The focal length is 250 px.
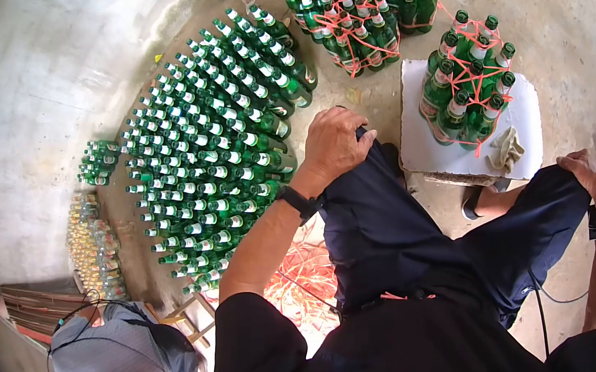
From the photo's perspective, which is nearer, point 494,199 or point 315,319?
point 494,199

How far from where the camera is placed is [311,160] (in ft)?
1.308

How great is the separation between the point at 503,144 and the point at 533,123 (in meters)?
0.142

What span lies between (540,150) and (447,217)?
15.58 inches

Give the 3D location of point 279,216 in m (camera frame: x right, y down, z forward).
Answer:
(-0.029, 0.046, 0.376)

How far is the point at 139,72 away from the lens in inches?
48.64

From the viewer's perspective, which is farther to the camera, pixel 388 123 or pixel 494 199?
pixel 388 123

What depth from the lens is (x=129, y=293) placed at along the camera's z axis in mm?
1395

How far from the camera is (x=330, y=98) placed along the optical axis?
892mm

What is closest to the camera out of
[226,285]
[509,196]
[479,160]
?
[226,285]

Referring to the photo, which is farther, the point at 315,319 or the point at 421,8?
the point at 315,319

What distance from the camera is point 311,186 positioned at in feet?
1.237

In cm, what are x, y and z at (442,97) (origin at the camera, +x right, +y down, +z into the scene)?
(29.8, -18.3, 43.4)

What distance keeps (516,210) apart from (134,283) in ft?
6.537

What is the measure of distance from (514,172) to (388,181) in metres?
0.426

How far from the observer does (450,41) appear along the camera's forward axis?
344 mm

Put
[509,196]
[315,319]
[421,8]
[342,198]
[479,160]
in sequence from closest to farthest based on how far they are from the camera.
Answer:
[342,198]
[509,196]
[479,160]
[421,8]
[315,319]

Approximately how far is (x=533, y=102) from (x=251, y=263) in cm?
83.8

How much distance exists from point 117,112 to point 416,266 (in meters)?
1.786

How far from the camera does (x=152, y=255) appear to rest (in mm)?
1250

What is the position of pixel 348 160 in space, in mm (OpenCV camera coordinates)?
(77, -39, 376)

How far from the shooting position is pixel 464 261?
1.210 feet

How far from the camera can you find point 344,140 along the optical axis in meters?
0.369
